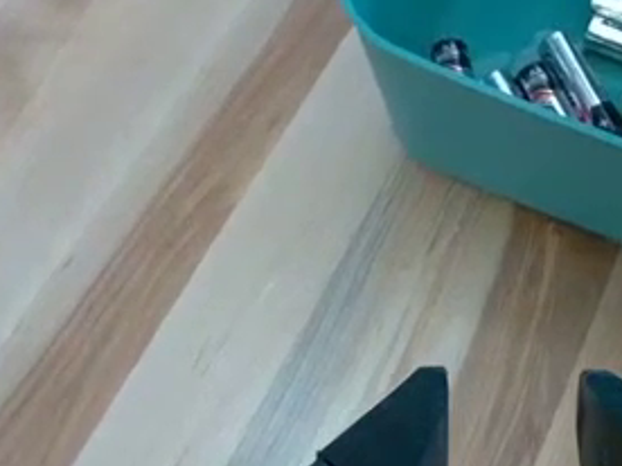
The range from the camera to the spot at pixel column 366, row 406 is 23.3 cm.
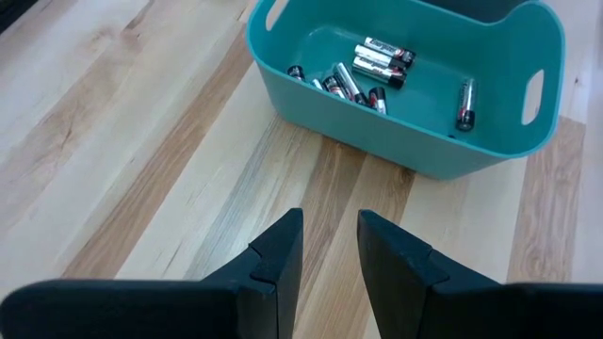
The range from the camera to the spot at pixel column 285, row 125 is 26.5 cm.
